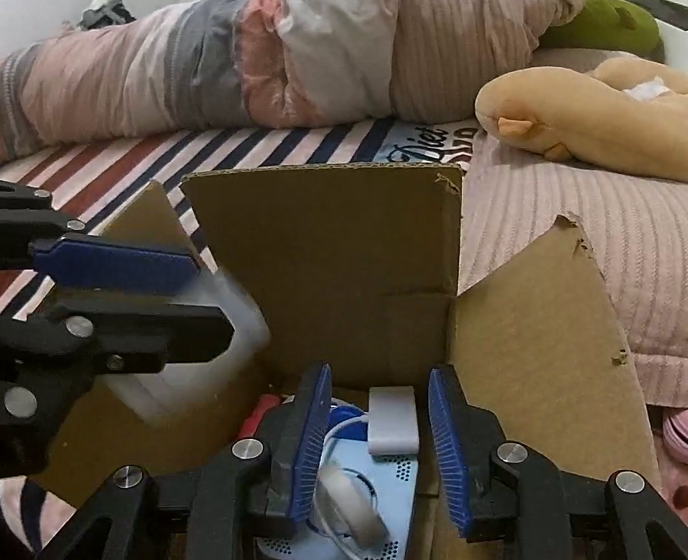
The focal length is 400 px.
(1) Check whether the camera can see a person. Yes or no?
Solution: No.
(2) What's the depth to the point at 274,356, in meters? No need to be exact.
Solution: 0.25 meters.
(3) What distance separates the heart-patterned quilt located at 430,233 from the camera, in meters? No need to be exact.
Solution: I can't answer that: there isn't a heart-patterned quilt in the photo.
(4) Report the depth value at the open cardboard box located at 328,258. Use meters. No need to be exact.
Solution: Estimated at 0.19 meters.
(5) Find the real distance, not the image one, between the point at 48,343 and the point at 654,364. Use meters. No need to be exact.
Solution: My estimate is 0.30 meters.
